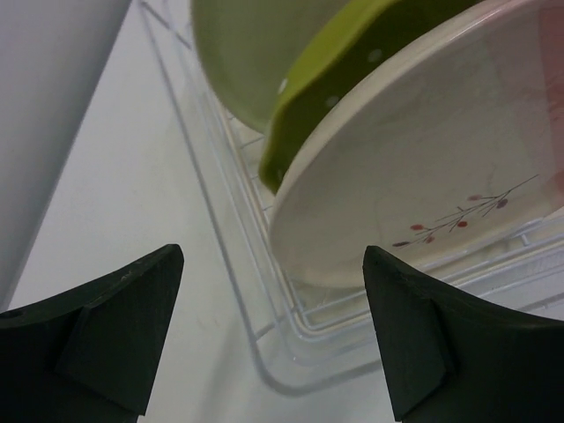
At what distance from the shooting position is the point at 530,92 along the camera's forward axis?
138 millimetres

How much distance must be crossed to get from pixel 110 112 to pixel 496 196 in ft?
1.313

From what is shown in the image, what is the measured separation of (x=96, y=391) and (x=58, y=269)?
36.0cm

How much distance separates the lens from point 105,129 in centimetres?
39.9

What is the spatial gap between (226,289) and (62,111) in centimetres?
28.7

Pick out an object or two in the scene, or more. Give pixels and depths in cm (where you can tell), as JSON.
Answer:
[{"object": "white wire dish rack", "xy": [231, 264]}, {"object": "cream-and-pink round plate", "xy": [423, 167], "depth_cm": 16.3}]

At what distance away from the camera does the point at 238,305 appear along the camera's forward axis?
1.086 feet

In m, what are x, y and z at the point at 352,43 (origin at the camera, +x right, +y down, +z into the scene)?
(0.024, -0.057, 0.122)

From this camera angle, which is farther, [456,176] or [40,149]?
[40,149]

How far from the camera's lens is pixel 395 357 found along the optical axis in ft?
0.357

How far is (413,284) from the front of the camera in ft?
0.319

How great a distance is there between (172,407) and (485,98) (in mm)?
358

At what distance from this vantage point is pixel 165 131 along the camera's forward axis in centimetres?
38.5

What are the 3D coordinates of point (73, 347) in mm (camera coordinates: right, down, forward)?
(-47, 32, 74)

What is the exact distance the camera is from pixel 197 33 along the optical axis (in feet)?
0.600

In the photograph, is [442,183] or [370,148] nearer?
[370,148]

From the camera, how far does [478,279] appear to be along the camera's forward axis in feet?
0.945

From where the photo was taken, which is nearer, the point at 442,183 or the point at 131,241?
the point at 442,183
